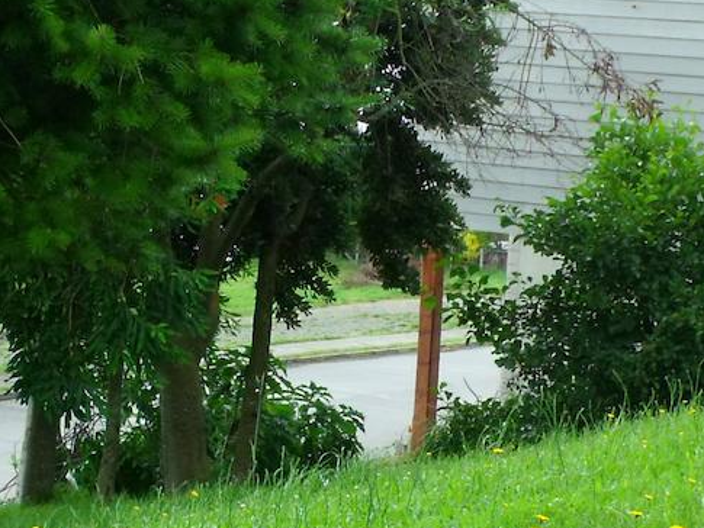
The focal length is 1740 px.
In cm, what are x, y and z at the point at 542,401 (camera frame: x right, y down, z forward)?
(170, 123, 1552)

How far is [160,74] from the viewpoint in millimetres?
5721

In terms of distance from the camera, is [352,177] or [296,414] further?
[296,414]

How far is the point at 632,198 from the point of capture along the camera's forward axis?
51.7ft

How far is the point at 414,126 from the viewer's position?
16897 millimetres

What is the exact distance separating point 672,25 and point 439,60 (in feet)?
19.5

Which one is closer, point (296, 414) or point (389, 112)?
point (389, 112)

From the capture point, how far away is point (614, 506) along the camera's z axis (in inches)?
253

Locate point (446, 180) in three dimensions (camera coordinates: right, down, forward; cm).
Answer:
(91, -80, 1689)

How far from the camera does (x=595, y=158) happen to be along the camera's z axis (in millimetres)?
16490

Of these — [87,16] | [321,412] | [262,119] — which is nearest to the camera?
[87,16]

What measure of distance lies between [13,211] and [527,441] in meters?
7.49

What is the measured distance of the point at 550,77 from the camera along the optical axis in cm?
2112

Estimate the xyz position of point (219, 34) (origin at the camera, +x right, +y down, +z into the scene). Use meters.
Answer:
(-0.44, -0.77, 5.88)

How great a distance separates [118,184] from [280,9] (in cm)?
88

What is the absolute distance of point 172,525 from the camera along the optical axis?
7.73 meters

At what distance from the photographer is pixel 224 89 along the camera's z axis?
18.7ft

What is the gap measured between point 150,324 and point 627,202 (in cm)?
449

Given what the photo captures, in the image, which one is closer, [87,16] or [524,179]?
[87,16]

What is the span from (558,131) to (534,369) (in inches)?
126

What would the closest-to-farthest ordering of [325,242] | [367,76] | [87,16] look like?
1. [87,16]
2. [367,76]
3. [325,242]

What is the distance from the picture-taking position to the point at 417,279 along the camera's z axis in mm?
18733

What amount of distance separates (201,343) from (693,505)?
1054 cm
